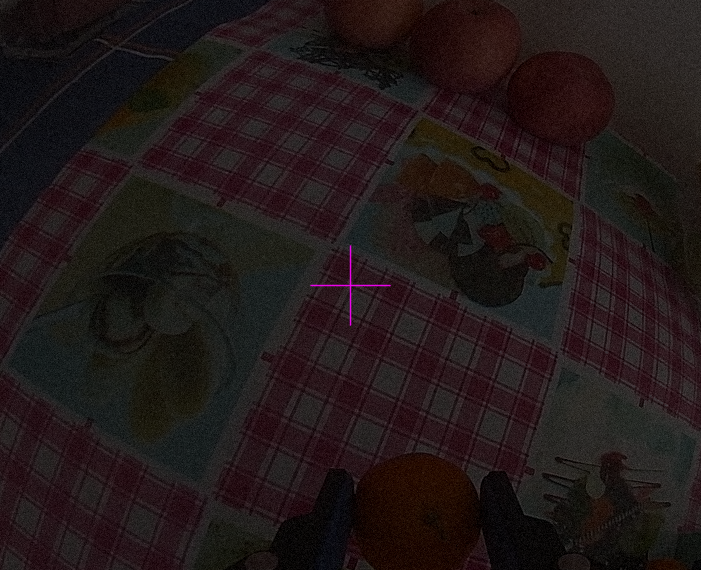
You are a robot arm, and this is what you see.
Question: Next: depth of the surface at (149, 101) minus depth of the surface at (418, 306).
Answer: 0.038 m

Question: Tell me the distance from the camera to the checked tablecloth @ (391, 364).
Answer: 0.183 m

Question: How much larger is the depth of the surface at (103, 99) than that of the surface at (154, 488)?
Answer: 0.092 m

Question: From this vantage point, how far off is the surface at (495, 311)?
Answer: 0.202 m

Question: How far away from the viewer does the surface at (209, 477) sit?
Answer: 0.150 m

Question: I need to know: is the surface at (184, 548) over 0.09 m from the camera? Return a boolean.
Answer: true

